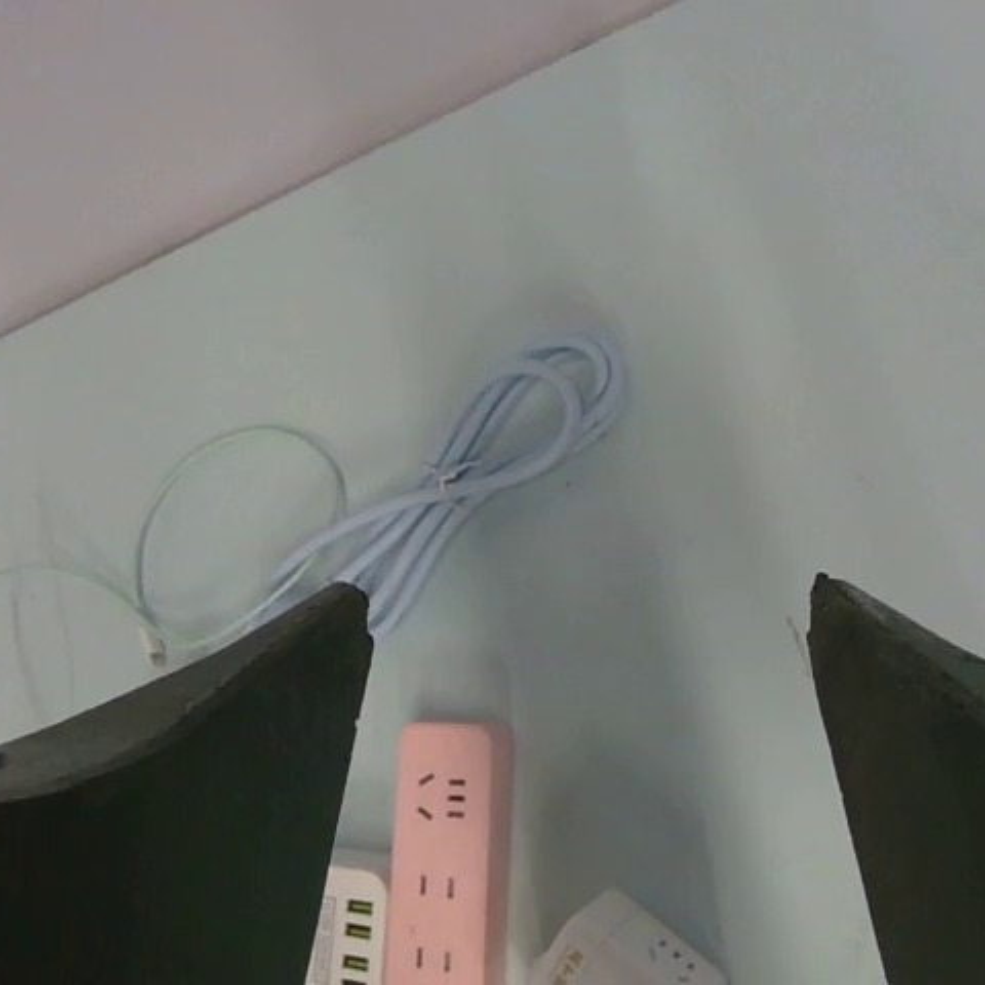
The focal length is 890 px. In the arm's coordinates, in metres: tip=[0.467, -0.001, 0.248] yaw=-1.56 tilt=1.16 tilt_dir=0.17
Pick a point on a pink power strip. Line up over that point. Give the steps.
Pink power strip: at (452, 760)
Going straight down, the gripper lands at: (781, 669)
Error right in the image ≈ -0.133 m
Error up in the image ≈ -0.037 m
Image right, in the arm's axes = (cos(yaw), sin(yaw)) = (cos(-1.56), sin(-1.56)) = (0.011, -1.000)
Image up, in the arm's axes = (-sin(yaw), cos(yaw)) = (1.000, 0.011)
Move = error right × image right + error up × image up = -0.133 × (0.011, -1.000) + (-0.037) × (1.000, 0.011) = (-0.038, 0.133) m
New position = tip + move = (0.467, -0.001) + (-0.038, 0.133) = (0.429, 0.132) m
Distance to move = √((-0.038)² + 0.133²) = 0.138 m
Lined up before the move (within 0.02 m)? 0.138 ≥ 0.02, so no
